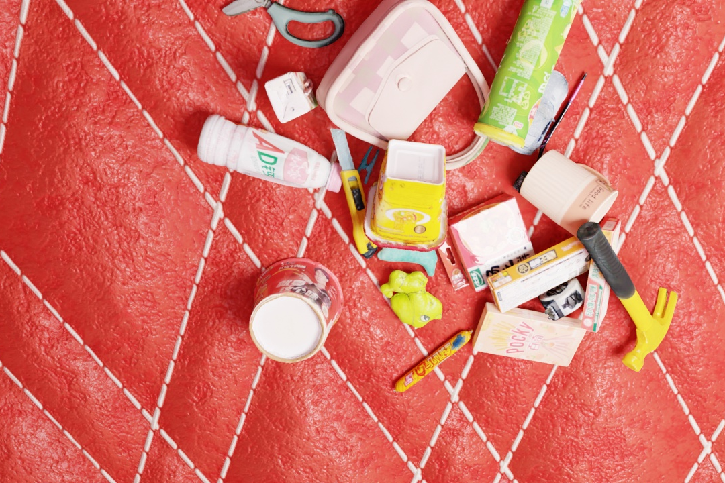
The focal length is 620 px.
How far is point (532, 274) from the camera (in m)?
0.879
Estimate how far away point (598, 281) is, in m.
0.895
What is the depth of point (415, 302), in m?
0.923
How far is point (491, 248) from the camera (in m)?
0.879
